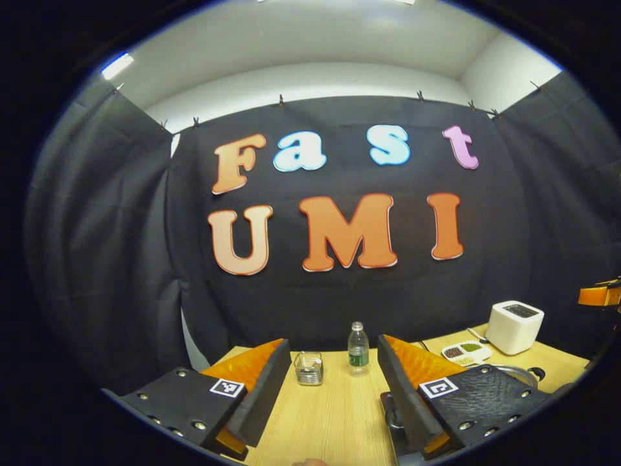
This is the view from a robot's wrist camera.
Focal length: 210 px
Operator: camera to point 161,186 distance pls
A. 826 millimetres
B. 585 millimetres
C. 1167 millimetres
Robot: A
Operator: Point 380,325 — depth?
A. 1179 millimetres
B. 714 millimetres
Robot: B
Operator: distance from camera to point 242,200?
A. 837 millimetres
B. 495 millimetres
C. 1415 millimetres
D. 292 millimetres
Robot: A
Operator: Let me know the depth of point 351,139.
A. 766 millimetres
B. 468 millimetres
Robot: A
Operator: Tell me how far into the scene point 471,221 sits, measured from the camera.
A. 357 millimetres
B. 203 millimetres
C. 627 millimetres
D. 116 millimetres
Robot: C
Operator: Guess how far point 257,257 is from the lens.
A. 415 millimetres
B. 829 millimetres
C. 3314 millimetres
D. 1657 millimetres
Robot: B
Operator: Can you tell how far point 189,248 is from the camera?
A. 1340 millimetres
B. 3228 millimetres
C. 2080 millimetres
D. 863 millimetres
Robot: D
